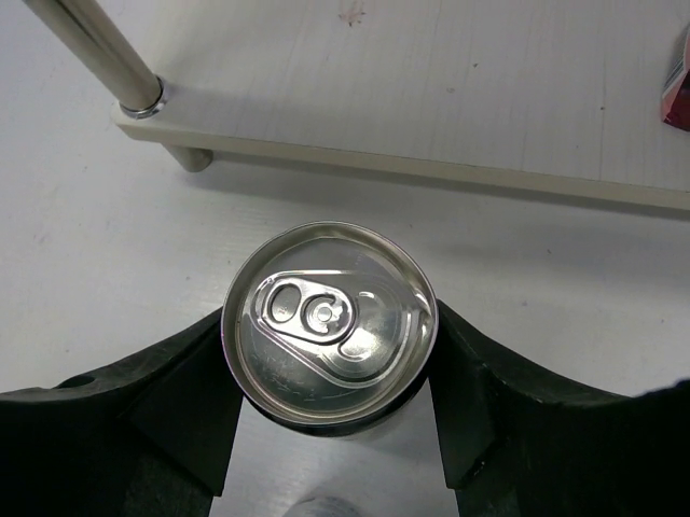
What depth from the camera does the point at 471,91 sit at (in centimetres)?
21.9

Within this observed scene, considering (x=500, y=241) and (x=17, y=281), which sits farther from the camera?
(x=17, y=281)

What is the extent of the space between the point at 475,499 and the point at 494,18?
24.0 cm

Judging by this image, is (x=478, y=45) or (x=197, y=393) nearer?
(x=197, y=393)

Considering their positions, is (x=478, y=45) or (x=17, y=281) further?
(x=17, y=281)

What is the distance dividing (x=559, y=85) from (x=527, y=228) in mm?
83

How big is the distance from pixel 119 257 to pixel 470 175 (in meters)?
0.236

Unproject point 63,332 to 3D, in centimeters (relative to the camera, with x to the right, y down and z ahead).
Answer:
(-19.2, 5.0, 27.7)

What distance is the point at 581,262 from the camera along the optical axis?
0.809ft

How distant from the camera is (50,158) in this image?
32.4 centimetres

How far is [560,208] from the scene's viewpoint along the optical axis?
25.8 cm

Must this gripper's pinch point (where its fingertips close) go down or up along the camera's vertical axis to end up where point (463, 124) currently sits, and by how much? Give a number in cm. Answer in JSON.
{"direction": "up", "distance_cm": 8.5}

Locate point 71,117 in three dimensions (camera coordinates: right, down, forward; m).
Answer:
(-0.225, -0.110, 0.333)

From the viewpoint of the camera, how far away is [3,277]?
29.6cm

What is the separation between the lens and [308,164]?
292 mm

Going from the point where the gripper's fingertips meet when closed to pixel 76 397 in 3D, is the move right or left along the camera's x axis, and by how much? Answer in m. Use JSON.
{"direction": "left", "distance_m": 0.036}

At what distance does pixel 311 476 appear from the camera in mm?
230

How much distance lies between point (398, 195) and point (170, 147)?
15.3 centimetres

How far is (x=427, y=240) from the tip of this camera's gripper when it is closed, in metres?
0.128

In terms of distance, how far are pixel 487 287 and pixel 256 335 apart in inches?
6.80

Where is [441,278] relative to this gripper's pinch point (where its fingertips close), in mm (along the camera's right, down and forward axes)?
(58, -5, 105)

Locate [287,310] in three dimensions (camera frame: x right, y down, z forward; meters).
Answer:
(-0.018, 0.015, 0.115)

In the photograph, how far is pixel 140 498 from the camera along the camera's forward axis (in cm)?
7.2

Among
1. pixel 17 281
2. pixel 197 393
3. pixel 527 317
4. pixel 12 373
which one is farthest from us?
pixel 17 281

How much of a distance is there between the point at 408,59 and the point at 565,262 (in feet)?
0.483

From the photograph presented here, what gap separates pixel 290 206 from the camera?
283 mm

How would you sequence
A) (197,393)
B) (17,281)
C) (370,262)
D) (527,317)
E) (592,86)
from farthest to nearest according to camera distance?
(17,281), (527,317), (592,86), (370,262), (197,393)
